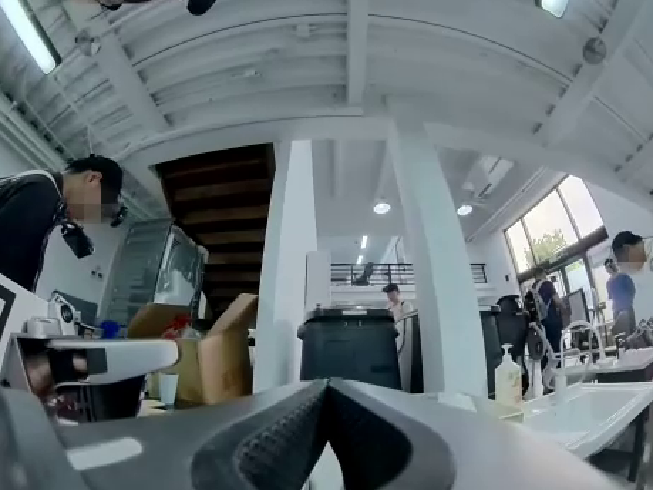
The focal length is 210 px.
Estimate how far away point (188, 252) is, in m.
1.621
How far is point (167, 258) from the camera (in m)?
1.377
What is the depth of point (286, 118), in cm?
139.5
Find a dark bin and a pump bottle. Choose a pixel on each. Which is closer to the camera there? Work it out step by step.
Dark bin: pixel (350, 342), depth: about 112.2 cm
Pump bottle: pixel (508, 381), depth: about 64.0 cm
Depths: 64.0 < 112.2
Closer: pump bottle
